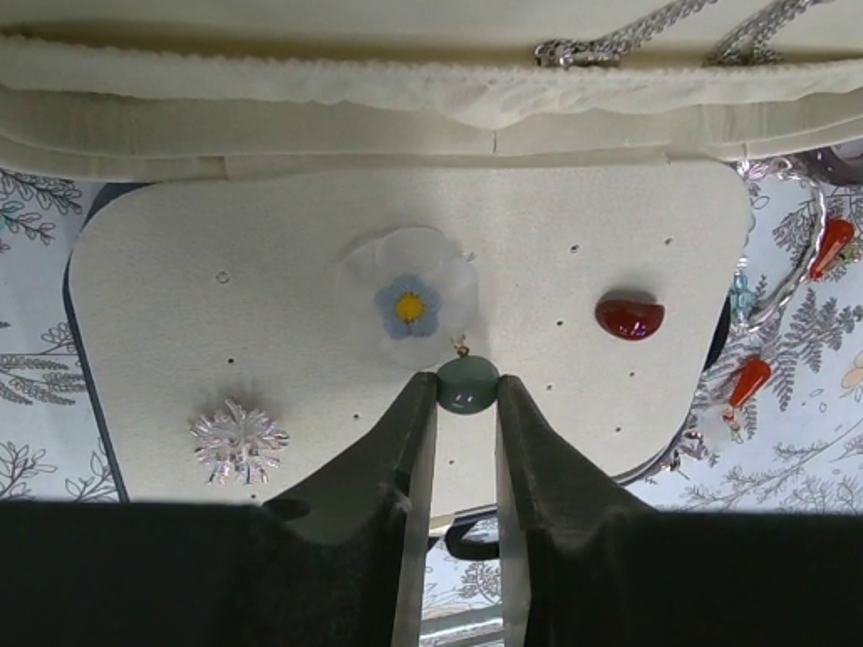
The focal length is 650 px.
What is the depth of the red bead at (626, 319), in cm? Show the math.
Physical size ≈ 1.7 cm
Edges: (596, 315), (661, 325)
Apparent size = sqrt((661 - 596)^2 + (325 - 315)^2) = 66 px
Depth = focal length * physical size / apparent size = 650 * 1.7 / 66 = 16.7 cm
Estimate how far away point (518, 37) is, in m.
0.098
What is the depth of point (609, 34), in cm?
10.1
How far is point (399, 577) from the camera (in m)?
0.071
